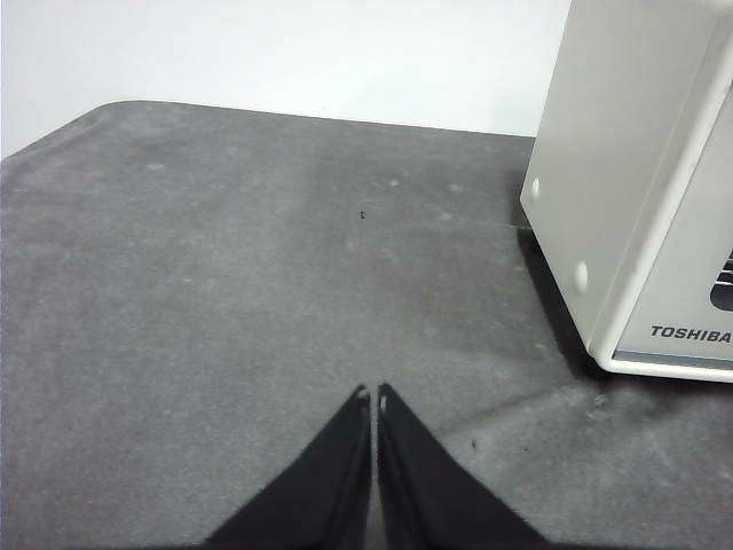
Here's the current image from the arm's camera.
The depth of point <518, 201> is 506 mm.
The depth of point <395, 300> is 352 mm.
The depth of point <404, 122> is 681 mm.
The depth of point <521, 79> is 649 mm.
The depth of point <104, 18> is 621 mm.
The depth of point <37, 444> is 237 mm.
